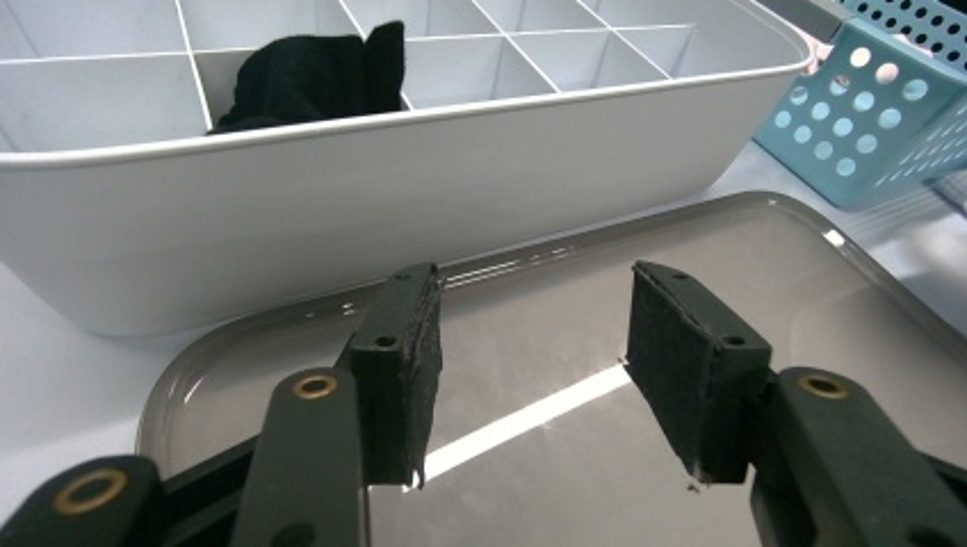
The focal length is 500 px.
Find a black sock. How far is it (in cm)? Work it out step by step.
Position in the image: (318, 74)
Endpoints: (237, 86), (404, 65)
Span in the image = sqrt((404 - 237)**2 + (86 - 65)**2) = 168 px
Actual span ~ 5.8 cm
Depth = focal length * actual span / span in the image = 500 * 5.8 / 168 = 17.3 cm
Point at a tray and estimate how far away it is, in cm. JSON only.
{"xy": [537, 283], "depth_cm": 20.1}
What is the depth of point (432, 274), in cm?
10.2
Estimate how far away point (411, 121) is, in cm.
12.9
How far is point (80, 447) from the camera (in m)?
0.133
